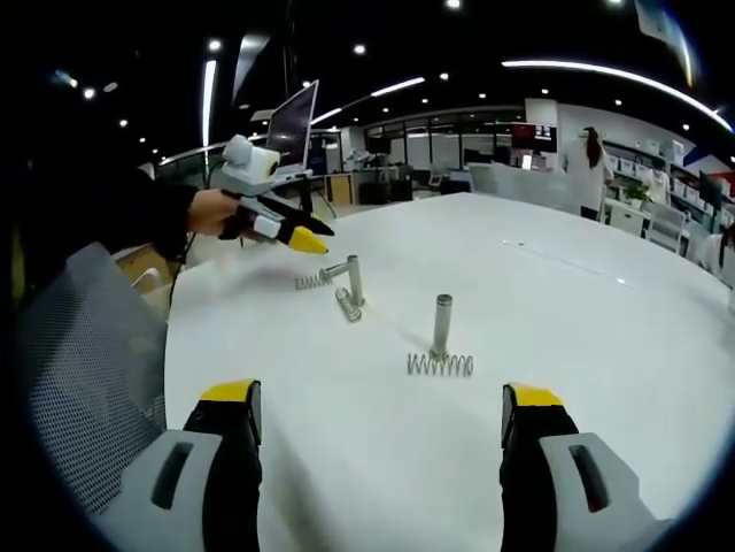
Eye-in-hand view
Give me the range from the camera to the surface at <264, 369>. The depth at the surface at <264, 369> is 7.6 in.
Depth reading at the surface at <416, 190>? Looking through the camera, the surface at <416, 190> is about 206.8 in away.
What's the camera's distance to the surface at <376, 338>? The z-distance from the camera to the surface at <376, 338> is 8.9 in.
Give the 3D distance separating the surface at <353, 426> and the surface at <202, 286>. Measured point to point, the surface at <353, 426> and the surface at <202, 286> are 14.9 in apart.
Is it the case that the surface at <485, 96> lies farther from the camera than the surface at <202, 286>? yep
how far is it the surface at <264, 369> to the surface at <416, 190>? The distance separating the surface at <264, 369> and the surface at <416, 190> is roughly 220.1 in.
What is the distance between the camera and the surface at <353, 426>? The surface at <353, 426> is at a depth of 5.7 in.
